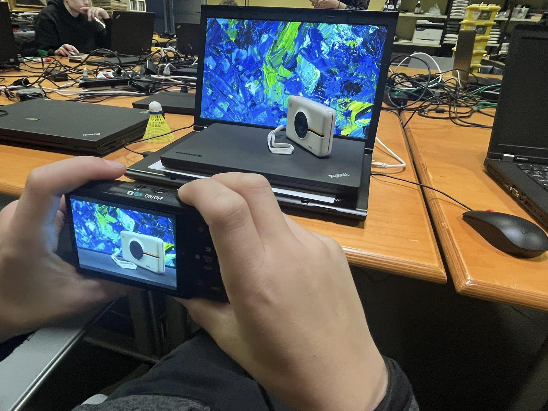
* **the laptop at column 284, row 71 width (real):** 330 mm.
* **the white instant camera at column 311, row 125 width across:** 102 mm.
* **width (the mouse cable at column 425, row 187):** 4 mm.
* **length of the yellow shuttlecock at column 157, row 125:** 76 mm.
* **farther from camera (the mouse cable at column 425, row 187 vs the yellow shuttlecock at column 157, row 125):** The yellow shuttlecock.
* **the white instant camera at column 311, row 125 distance from lens:** 584 mm.
